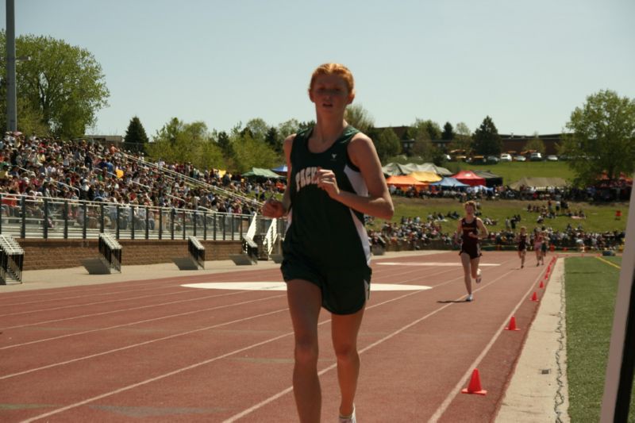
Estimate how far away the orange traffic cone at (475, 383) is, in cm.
750.4
